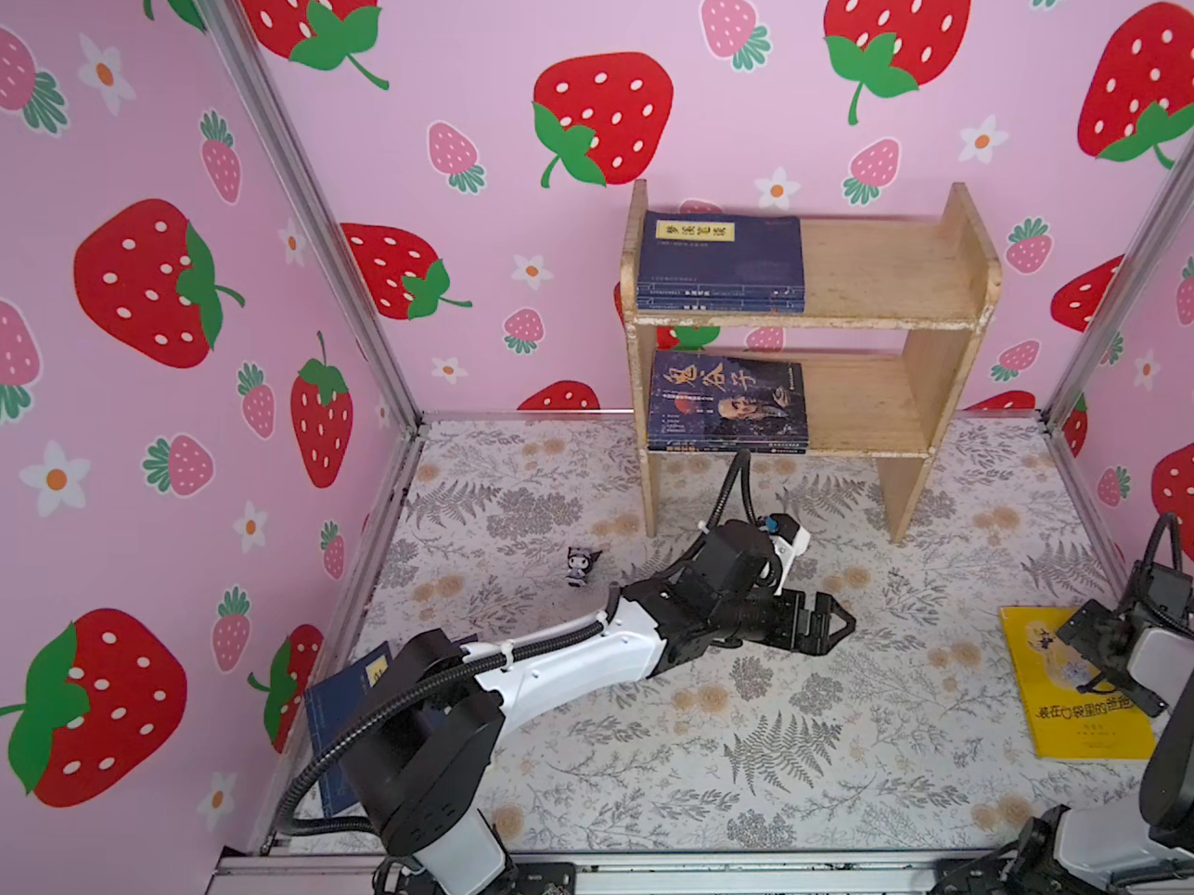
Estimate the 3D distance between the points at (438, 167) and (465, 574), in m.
0.58
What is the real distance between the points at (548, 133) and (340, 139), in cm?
27.8
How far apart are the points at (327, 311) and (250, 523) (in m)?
0.37
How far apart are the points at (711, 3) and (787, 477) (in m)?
0.68
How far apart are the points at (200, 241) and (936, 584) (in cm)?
104.2
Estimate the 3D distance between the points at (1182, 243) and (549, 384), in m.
1.02
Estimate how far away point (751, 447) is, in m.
0.89
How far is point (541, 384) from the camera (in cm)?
123.0
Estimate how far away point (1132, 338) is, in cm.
108.2
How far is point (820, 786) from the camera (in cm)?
83.7
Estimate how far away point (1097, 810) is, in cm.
61.3
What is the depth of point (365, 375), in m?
1.15
